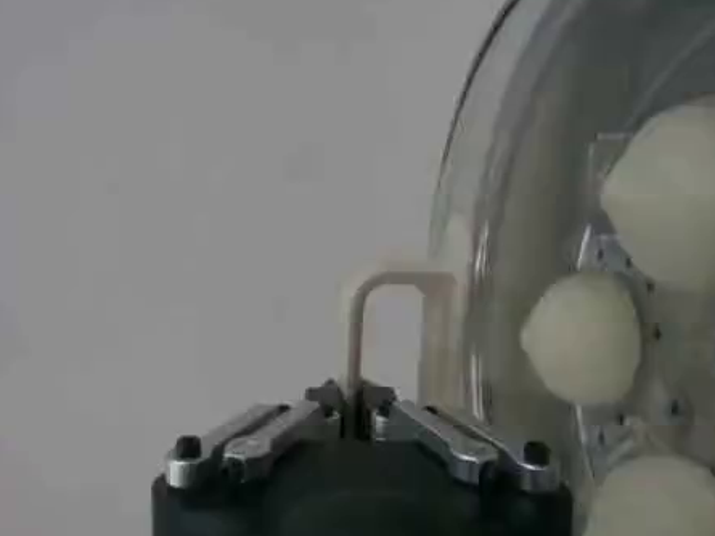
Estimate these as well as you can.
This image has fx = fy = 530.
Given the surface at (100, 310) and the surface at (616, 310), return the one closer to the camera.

the surface at (616, 310)

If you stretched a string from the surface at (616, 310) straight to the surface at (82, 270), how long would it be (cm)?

48.1 centimetres

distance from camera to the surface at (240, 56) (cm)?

51.4 centimetres

